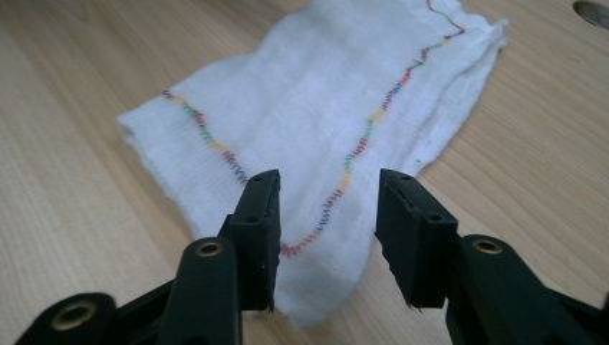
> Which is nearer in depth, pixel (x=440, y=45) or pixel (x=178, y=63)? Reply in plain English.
That's pixel (x=178, y=63).
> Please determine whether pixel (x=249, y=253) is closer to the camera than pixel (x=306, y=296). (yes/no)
Yes.
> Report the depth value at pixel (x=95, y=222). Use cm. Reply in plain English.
Around 14.4 cm.
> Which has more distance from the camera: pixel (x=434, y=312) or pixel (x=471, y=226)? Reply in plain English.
Pixel (x=471, y=226) lies farther out.
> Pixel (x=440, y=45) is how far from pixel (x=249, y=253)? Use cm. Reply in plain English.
Approximately 23.2 cm.
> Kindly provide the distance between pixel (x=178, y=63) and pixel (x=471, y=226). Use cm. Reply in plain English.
Around 20.2 cm.
